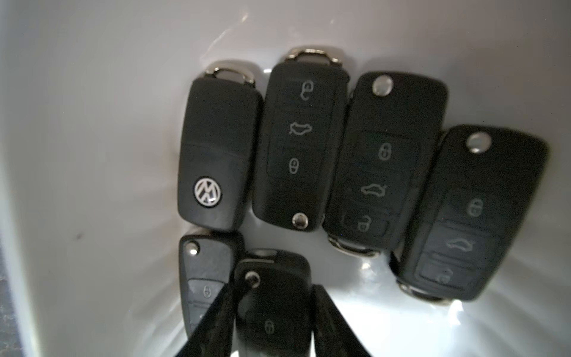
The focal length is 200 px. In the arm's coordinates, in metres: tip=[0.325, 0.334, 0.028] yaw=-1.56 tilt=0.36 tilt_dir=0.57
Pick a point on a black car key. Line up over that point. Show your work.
Black car key: at (271, 308)
Spot straight below the gripper: (275, 292)
Error right in the image ~ 0.001 m
Error up in the image ~ 0.001 m
Image right, in the arm's axes = (cos(yaw), sin(yaw)) = (cos(-1.56), sin(-1.56)) = (0.011, -1.000)
Image up, in the arm's axes = (-sin(yaw), cos(yaw)) = (1.000, 0.011)
Move = error right * image right + error up * image up = 0.001 * (0.011, -1.000) + 0.001 * (1.000, 0.011) = (0.001, -0.001) m
New position = tip + move = (0.325, 0.334) + (0.001, -0.001) = (0.326, 0.333) m
Length of the move = sqrt(0.001**2 + (-0.001)**2) = 0.001 m
Lined up to begin with (within 0.02 m)? 0.001 < 0.02, so yes
